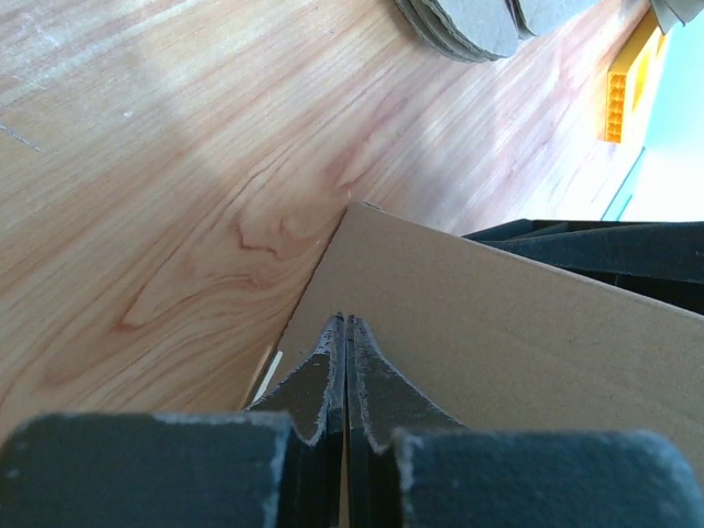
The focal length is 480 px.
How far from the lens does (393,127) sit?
183 mm

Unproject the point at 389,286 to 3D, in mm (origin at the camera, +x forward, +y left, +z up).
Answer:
(154, -12, -7)

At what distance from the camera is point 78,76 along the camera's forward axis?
9.4 cm

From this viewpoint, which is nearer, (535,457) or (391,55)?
(535,457)

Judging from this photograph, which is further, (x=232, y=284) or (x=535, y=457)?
(x=232, y=284)

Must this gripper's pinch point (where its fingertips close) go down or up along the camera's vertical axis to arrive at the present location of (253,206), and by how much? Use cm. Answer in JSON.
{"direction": "up", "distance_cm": 3.6}

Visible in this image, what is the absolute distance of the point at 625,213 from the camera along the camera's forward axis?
751mm

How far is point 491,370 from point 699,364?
46 millimetres

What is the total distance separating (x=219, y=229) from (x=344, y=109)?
59 millimetres

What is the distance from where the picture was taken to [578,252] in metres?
0.19

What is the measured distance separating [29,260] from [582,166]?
45.1 centimetres

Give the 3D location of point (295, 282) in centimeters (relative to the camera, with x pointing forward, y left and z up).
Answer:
(17.0, 2.0, -0.7)

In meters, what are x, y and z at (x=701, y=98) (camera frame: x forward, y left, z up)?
(0.620, -0.458, 0.217)

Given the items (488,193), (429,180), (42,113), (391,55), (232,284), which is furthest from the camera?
(488,193)

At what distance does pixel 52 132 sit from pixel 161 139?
0.077 ft

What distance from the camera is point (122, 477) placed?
31 mm

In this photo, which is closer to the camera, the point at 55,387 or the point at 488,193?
the point at 55,387

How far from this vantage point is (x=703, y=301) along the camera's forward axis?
0.558 ft

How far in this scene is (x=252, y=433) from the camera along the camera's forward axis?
33 millimetres

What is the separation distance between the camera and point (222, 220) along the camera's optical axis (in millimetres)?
135

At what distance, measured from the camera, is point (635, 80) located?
41.0cm

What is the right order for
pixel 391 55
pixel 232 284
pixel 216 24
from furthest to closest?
1. pixel 391 55
2. pixel 232 284
3. pixel 216 24

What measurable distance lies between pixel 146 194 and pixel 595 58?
361 millimetres

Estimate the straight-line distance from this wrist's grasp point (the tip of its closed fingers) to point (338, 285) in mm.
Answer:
22

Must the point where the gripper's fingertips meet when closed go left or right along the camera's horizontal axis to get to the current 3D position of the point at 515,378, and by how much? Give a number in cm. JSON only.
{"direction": "right", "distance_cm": 4.4}

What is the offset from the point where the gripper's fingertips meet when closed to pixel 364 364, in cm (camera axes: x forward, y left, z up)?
(-4.8, -0.5, -0.3)

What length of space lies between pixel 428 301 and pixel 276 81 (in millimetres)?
77
